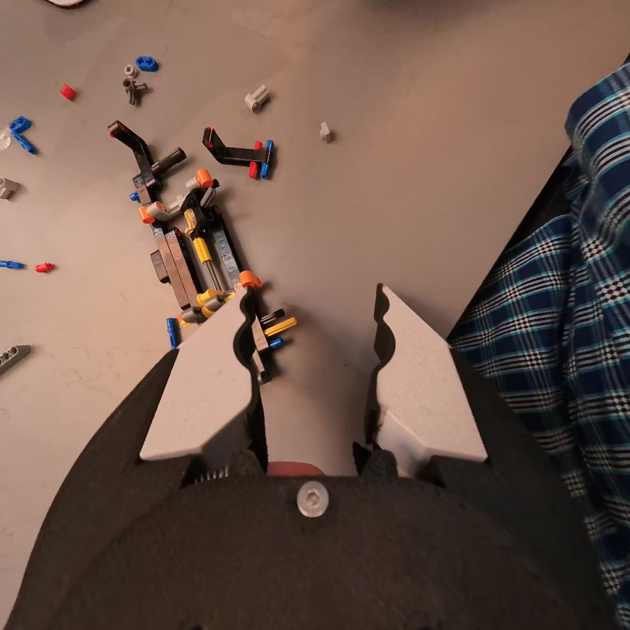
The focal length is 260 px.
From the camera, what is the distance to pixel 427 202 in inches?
6.33

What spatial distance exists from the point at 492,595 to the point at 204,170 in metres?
0.205

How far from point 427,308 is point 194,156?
0.189m

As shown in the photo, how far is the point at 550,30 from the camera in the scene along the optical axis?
0.505 ft

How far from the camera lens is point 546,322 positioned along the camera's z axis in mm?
144

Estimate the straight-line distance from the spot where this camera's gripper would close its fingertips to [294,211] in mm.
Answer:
58

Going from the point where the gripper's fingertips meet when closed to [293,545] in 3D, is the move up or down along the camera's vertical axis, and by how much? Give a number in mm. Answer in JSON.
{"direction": "down", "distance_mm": 53}

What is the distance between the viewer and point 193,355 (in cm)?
8.7

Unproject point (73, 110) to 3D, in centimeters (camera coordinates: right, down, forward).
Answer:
(-18.6, -15.8, 20.4)

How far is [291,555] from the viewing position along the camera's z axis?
0.139 feet

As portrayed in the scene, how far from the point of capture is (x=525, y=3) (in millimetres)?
156

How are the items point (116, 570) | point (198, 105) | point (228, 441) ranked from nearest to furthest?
point (116, 570), point (228, 441), point (198, 105)

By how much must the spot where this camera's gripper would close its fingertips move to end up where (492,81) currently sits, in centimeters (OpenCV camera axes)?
(10.6, -12.4, 0.6)

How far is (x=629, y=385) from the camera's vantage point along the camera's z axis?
0.108 m

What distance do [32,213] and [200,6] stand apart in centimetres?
19.9

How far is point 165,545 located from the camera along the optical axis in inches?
1.71

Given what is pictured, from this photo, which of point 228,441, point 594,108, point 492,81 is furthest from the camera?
point 492,81

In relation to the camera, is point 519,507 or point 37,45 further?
point 37,45

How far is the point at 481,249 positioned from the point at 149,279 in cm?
21.8

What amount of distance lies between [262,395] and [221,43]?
24.7 cm

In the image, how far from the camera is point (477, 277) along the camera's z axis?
0.506 feet

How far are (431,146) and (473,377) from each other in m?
0.149

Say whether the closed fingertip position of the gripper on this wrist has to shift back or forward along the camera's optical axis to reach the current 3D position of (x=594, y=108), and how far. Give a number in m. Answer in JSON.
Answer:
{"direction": "back", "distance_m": 0.045}

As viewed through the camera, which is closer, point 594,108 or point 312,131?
point 594,108

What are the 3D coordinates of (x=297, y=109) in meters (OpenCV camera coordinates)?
(-0.011, -0.137, 0.176)

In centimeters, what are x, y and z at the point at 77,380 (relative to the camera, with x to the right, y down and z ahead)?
(-17.3, 4.8, 19.3)

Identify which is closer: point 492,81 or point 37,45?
point 492,81
